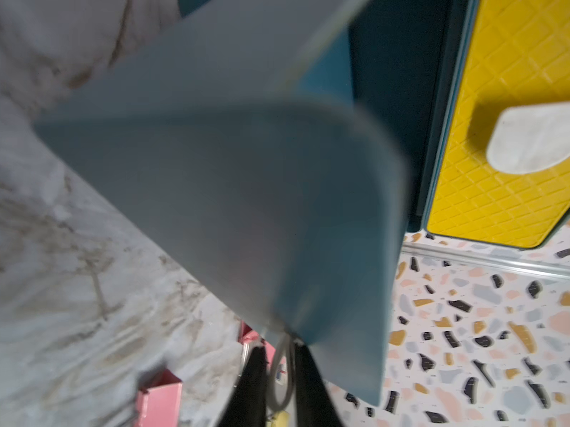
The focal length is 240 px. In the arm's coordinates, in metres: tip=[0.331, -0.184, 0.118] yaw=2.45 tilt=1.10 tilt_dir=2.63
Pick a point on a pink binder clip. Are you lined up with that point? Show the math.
Pink binder clip: pixel (158, 399)
Spot straight below the gripper: (124, 288)
Offset right in the picture ≈ -0.001 m
Offset up in the picture ≈ -0.074 m
Picture right, in the arm's axes = (cos(yaw), sin(yaw)) = (cos(2.45), sin(2.45)) = (-0.770, 0.638)
Picture up, in the arm's axes = (-sin(yaw), cos(yaw)) = (-0.638, -0.770)
Move = offset right × picture right + offset up × picture up = -0.001 × (-0.770, 0.638) + (-0.074) × (-0.638, -0.770) = (0.048, 0.056) m
Target = tip + move = (0.331, -0.184) + (0.048, 0.056) = (0.379, -0.128) m
Distance to move = √(0.048² + 0.056²) = 0.074 m
Lined up (within 0.02 m)? 0.074 ≥ 0.02, so no
